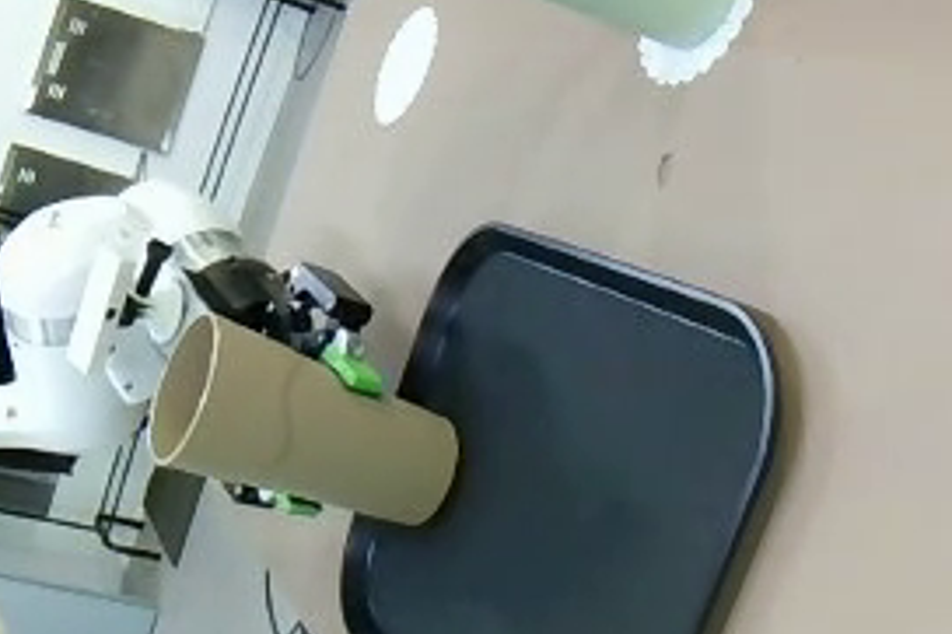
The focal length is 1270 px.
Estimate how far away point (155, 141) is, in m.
4.230
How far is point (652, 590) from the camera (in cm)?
53.7
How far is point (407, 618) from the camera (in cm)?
73.6
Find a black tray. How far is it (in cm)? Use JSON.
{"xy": [537, 621], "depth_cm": 61.4}
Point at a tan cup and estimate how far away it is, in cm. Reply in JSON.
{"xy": [250, 411], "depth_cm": 65.2}
